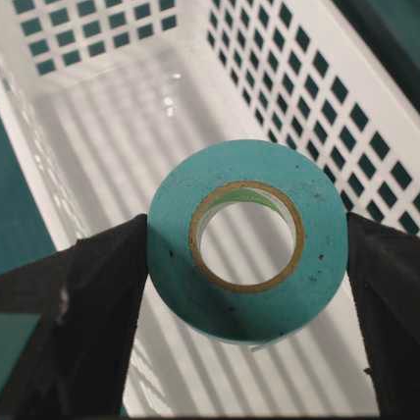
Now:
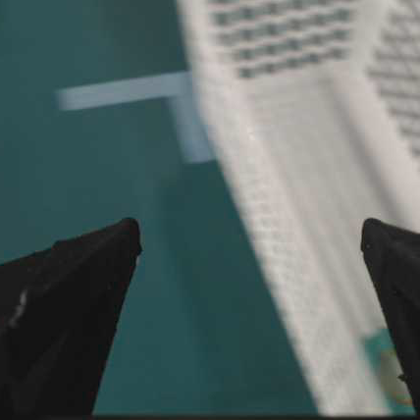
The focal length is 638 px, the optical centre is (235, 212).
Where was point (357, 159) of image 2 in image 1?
[204, 133]
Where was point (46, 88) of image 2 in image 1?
out of view
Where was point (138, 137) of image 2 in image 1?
out of view
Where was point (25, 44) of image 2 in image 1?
out of view
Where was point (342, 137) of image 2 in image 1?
[187, 112]
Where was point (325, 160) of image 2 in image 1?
[169, 139]
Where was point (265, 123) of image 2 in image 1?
[101, 107]
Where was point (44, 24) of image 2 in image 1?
out of view
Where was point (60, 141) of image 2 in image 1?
out of view
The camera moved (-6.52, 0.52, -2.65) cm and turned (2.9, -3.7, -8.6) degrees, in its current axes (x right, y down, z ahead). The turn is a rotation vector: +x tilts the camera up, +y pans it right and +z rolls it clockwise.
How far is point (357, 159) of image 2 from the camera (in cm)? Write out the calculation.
Same point in image 1: (204, 133)
Lens distortion: small
Corrected for the turn = (204, 133) rotated by (-2.9, 3.7, 8.6) degrees = (255, 165)
Parallax in x = 255 - 357 = -102 px
Pixels from centre = 255 - 235 = 20 px
Depth = (focal length * move right - pixels from centre * move ahead) / parallax = (638 * (-6.52) - 20 * (-2.65)) / (-102) = (-4159.76 - (-53)) / (-102) = -4106.76 / (-102) = 40.3 cm
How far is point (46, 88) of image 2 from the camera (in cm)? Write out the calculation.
Same point in image 1: out of view, so can't triangulate
Depth: about 41.7 cm
